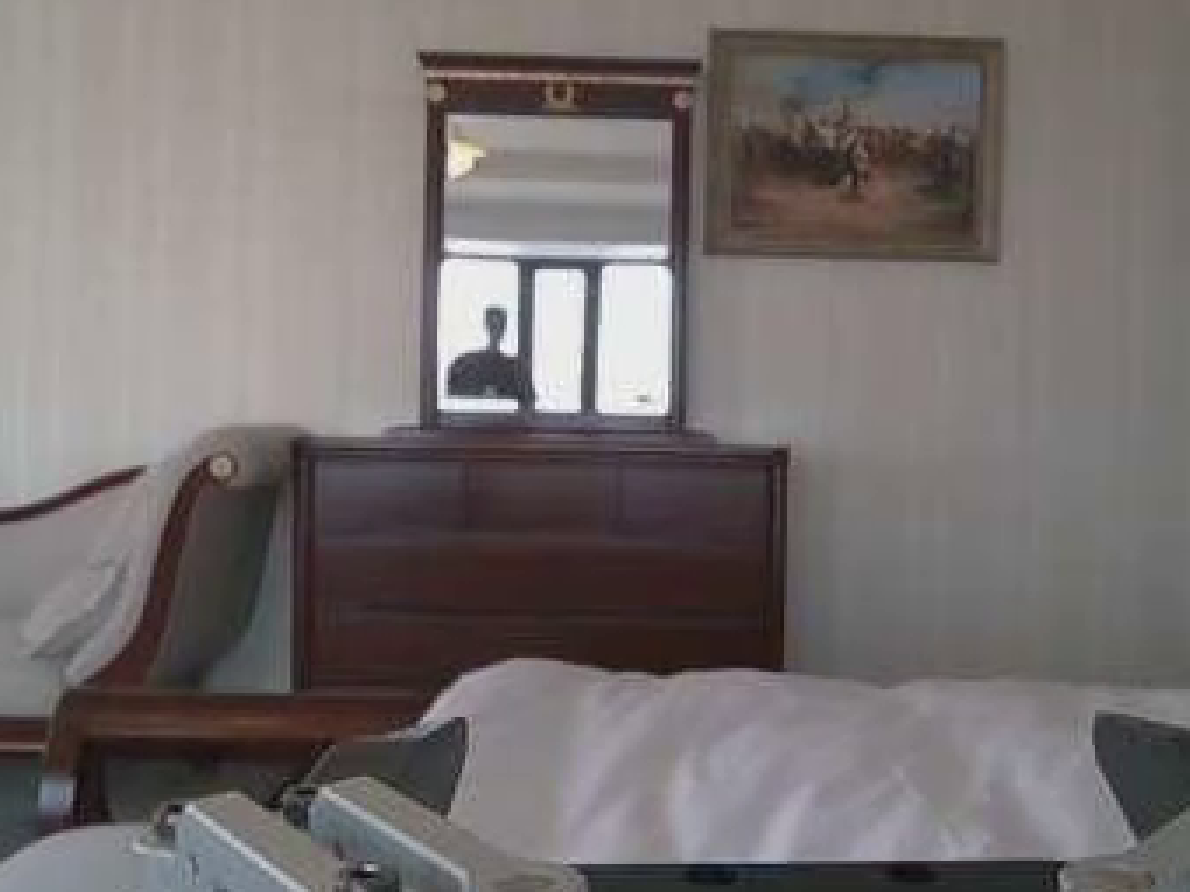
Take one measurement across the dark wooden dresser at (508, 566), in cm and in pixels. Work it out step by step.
Real size ~ 113.9 cm
Edges: (295, 566), (782, 566)
Size in pixels = 782 - 295 = 487 px
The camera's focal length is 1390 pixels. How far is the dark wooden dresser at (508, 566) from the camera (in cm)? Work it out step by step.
Depth = focal length * real size / size in pixels = 1390 * 113.9 / 487 = 325.1 cm
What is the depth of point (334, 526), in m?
3.222
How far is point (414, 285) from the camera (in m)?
3.716
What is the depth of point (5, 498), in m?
3.655
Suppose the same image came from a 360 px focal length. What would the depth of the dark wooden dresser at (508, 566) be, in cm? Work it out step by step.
Depth = focal length * real size / size in pixels = 360 * 113.9 / 487 = 84.2 cm
